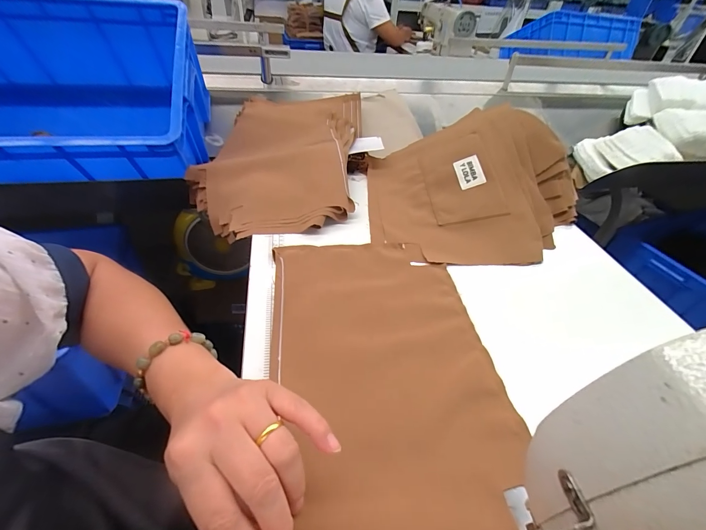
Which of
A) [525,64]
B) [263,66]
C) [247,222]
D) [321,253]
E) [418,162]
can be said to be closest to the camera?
[321,253]

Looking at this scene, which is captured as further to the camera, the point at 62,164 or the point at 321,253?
the point at 62,164

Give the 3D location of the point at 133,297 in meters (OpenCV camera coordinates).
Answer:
(-0.216, 0.032, 0.310)

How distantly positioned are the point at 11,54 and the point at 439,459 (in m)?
1.040

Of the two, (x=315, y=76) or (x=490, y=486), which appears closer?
(x=490, y=486)

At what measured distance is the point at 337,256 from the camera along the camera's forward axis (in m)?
0.445

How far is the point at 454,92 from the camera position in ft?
3.088

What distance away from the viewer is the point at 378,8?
5.270 ft

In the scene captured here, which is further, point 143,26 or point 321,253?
point 143,26

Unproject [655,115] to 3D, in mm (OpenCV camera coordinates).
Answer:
(824, -408, 858)

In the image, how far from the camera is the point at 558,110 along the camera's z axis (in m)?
0.965

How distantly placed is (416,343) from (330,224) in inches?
9.24

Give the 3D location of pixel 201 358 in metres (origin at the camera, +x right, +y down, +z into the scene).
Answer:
(-0.131, 0.081, 0.274)

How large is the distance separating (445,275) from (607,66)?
1.168m

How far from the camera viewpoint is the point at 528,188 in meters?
0.516

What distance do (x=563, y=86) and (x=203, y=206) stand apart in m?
1.144

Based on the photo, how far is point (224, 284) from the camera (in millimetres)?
893

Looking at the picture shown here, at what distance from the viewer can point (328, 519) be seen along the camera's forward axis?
0.702 ft

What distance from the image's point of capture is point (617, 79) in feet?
3.405

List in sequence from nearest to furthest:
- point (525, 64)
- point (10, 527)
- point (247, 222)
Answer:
point (10, 527), point (247, 222), point (525, 64)

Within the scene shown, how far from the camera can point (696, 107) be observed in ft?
2.704

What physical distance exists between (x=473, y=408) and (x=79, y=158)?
671 millimetres

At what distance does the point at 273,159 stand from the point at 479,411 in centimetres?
51.3
